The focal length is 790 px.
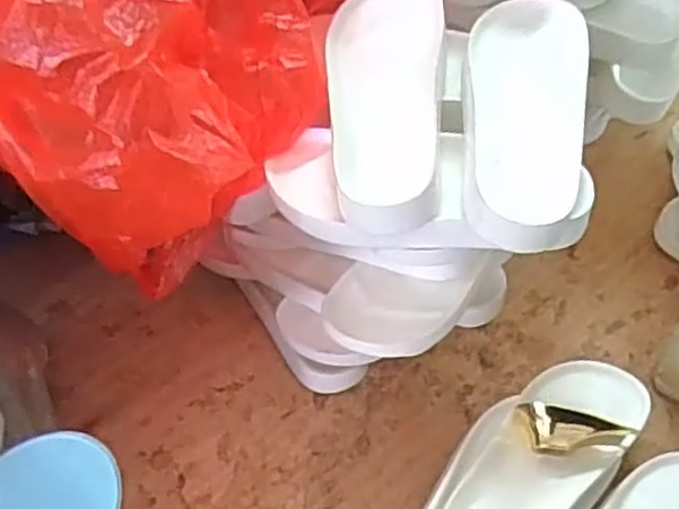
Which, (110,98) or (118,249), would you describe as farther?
(118,249)

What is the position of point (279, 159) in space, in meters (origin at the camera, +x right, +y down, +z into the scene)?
(-0.045, -0.072, 0.606)

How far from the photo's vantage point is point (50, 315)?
2.558 ft

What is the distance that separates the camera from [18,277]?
2.512ft

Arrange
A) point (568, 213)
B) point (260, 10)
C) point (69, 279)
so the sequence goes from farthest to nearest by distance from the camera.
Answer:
point (69, 279) > point (260, 10) > point (568, 213)

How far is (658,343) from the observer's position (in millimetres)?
758

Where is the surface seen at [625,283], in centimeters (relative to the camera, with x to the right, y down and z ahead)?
(30.1, 3.1, 80.8)

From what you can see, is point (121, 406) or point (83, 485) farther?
point (121, 406)

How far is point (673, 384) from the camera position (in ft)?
2.358

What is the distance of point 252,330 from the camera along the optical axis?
770 millimetres

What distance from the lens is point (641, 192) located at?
2.900 feet

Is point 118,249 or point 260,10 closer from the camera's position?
point 118,249

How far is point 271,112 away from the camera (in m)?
0.590

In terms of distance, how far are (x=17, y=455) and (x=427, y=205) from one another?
0.987ft

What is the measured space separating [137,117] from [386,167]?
17.2 cm

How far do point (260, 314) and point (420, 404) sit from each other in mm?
181

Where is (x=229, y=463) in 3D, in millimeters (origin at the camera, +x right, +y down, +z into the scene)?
(-96, 184, 690)

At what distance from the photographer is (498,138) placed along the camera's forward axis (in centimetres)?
56.7

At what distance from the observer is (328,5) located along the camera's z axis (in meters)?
0.681

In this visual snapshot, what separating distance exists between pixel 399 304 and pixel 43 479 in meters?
0.314

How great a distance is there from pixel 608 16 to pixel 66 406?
60.8cm

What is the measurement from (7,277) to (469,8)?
50.0 centimetres

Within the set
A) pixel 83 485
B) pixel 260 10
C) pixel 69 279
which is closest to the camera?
pixel 83 485
